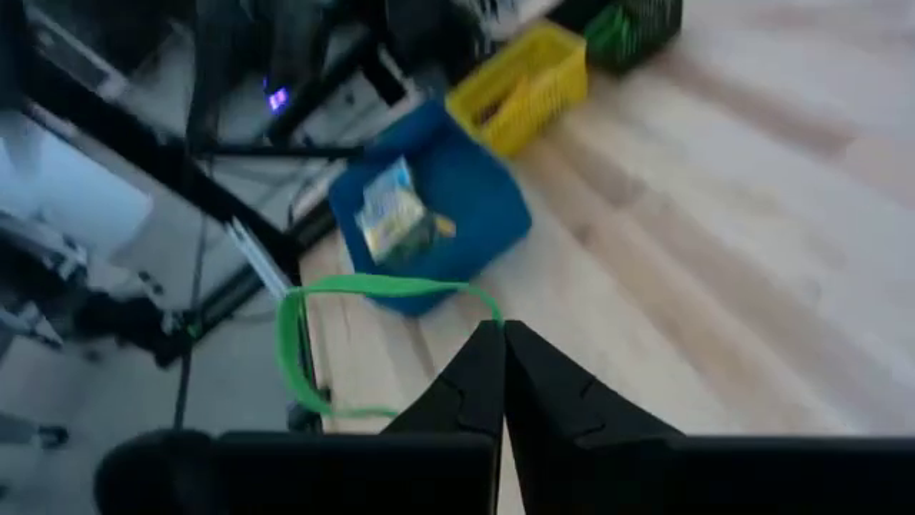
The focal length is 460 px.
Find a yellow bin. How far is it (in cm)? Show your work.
Location: (541, 57)
Edge pixels: (469, 132), (584, 40)
Apparent size = √((584 − 469)² + (132 − 40)²) = 147 px
Actual size ≈ 18.1 cm
Distance from the camera = focal length × actual size ÷ apparent size = 460 × 18.1 ÷ 147 = 56.6 cm
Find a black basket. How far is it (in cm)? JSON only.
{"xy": [644, 30], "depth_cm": 48.5}
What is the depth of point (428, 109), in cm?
61.8
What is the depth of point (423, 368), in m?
0.451
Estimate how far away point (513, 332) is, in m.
0.097
